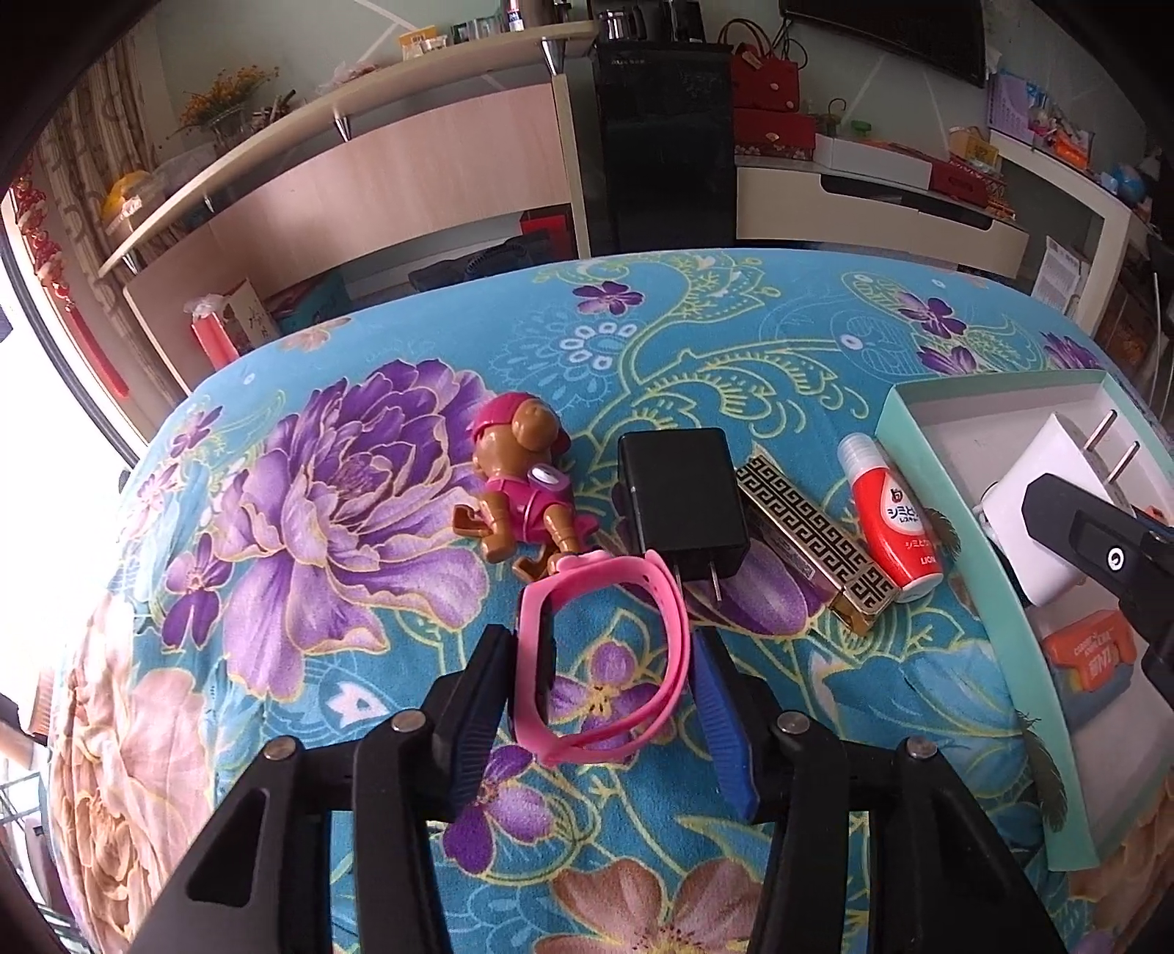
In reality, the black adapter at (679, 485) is 4.0 centimetres wide.
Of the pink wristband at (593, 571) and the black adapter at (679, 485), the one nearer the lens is the pink wristband.
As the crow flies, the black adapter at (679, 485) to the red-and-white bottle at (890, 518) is 8.4 centimetres.
